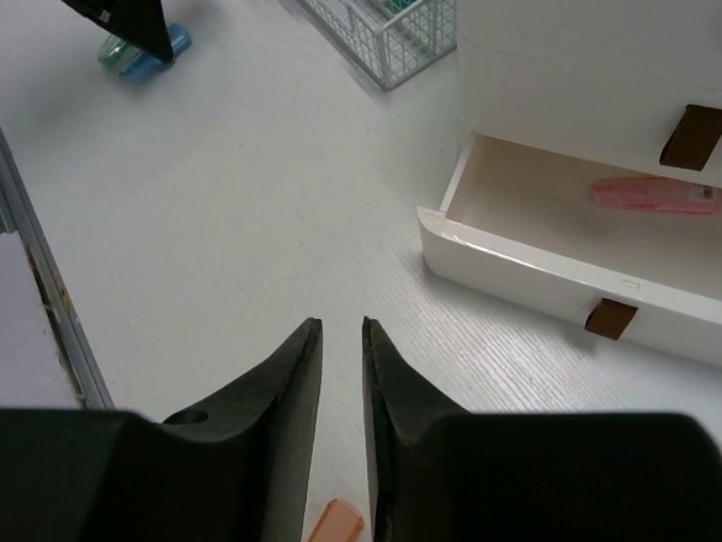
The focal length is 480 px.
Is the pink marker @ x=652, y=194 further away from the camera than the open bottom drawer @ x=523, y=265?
yes

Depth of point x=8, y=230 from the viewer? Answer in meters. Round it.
0.47m

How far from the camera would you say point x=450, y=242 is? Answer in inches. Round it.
12in

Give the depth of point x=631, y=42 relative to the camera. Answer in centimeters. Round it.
22cm

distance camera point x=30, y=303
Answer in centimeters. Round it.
43cm

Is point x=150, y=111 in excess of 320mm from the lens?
yes

